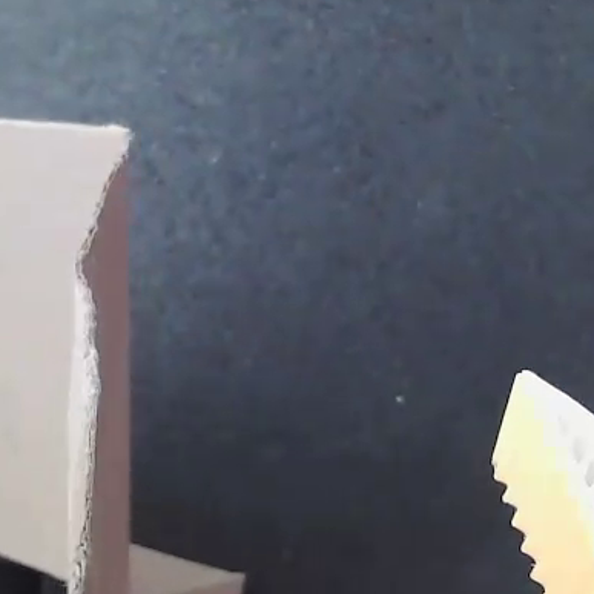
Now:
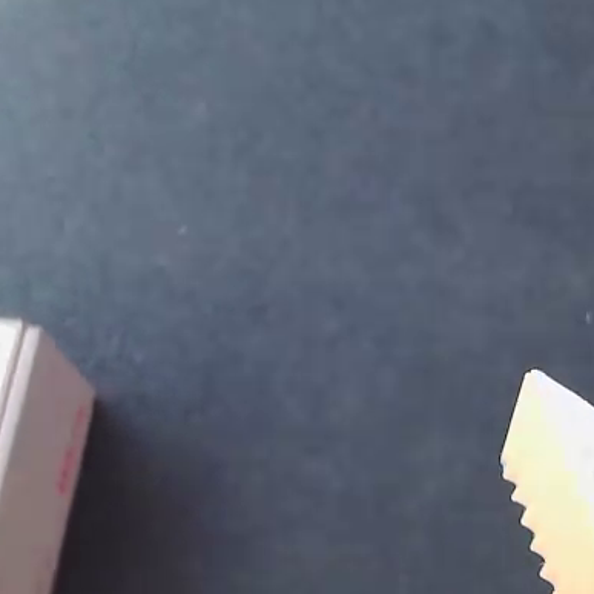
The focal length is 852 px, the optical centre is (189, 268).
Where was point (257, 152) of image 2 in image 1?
[514, 266]
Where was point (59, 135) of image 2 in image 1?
[227, 199]
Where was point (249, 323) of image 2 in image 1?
[473, 535]
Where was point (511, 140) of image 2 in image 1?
out of view
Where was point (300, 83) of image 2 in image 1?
[579, 153]
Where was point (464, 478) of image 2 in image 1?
out of view
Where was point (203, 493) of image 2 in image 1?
out of view
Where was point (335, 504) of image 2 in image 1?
out of view
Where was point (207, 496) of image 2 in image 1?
out of view
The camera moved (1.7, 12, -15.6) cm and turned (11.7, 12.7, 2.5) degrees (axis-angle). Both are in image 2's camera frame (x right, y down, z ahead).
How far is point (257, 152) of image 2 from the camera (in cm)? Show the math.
In image 1: (514, 266)
Lens distortion: too large to triangulate
Depth by eye: about 46.0 cm
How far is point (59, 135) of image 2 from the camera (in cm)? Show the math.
In image 1: (227, 199)
Lens distortion: small
Corrected for the turn = (227, 199) rotated by (-11.7, -12.7, -2.5) degrees = (36, 377)
Shift in y = 377 - 135 = 242 px
Pixels from centre = 377 - 268 = 109 px
Depth = (focal length * move down - pixels from centre * move ahead) / shift = (852 * 12 - 109 * (-15.6)) / 242 = (10224 - (-1700.4)) / 242 = 11924.4 / 242 = 49.3 cm
